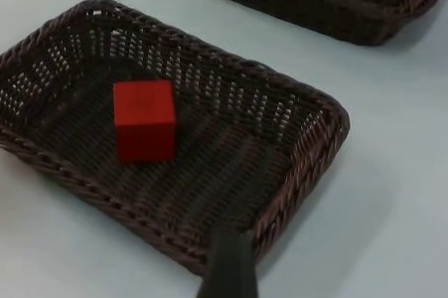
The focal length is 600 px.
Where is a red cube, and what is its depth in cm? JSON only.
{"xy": [144, 102], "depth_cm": 49.8}
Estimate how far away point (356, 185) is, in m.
0.510
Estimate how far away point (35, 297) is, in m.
0.439
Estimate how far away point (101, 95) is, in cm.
57.6
